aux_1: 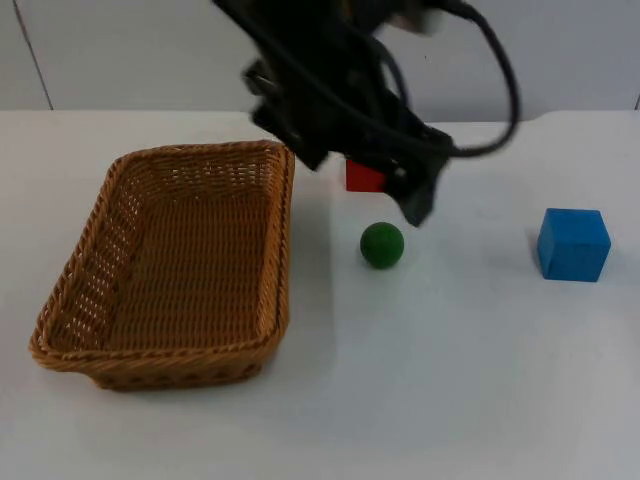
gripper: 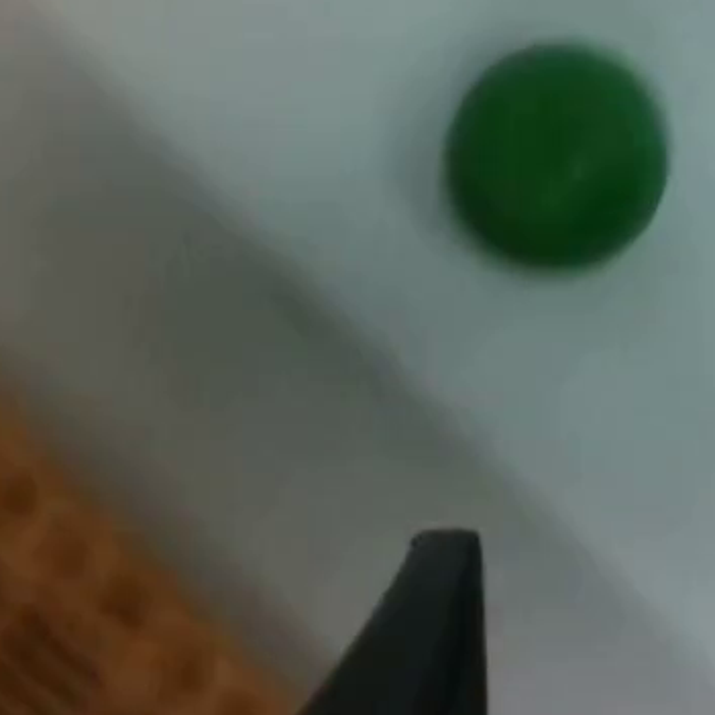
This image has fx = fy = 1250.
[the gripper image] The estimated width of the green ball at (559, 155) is 4 cm.
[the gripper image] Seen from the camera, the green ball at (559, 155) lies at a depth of 24 cm.
